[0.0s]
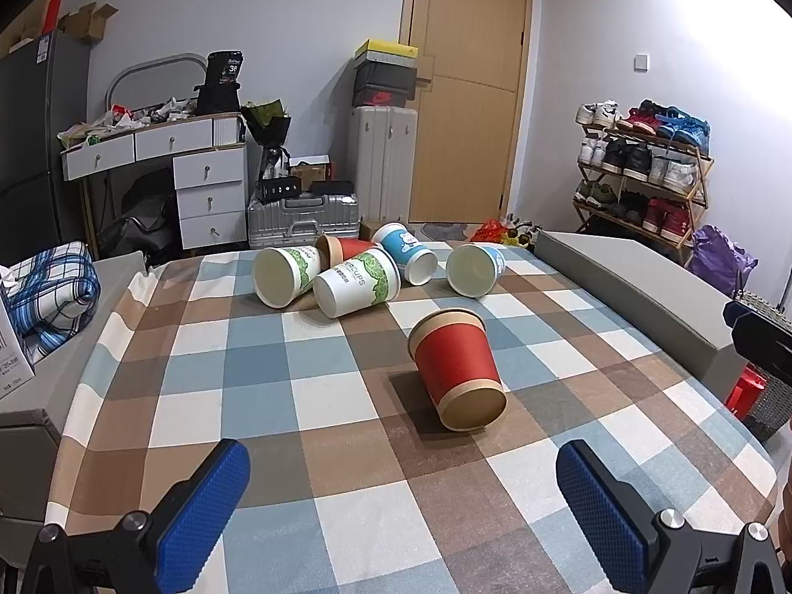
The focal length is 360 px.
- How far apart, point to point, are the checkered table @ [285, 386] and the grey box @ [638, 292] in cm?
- 49.7 centimetres
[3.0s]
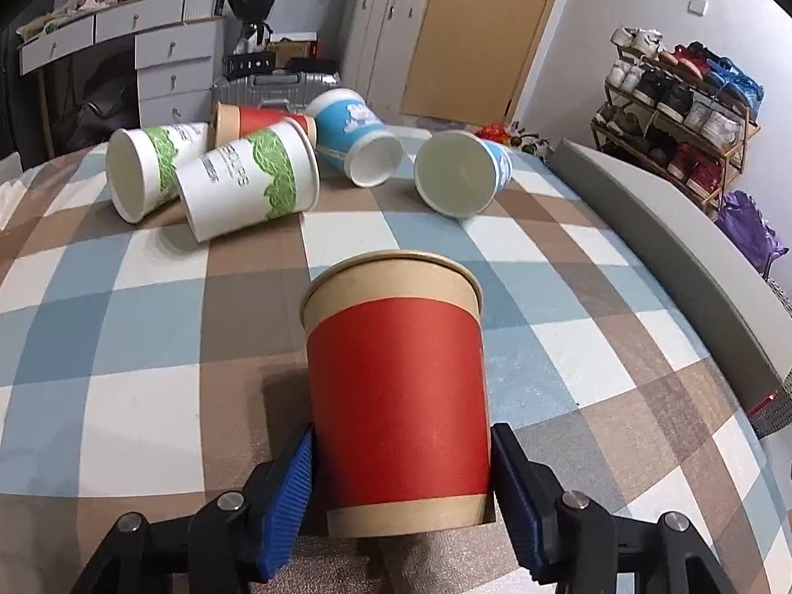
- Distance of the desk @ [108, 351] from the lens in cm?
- 15.6 centimetres
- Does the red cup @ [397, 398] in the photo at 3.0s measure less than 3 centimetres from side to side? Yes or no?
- No
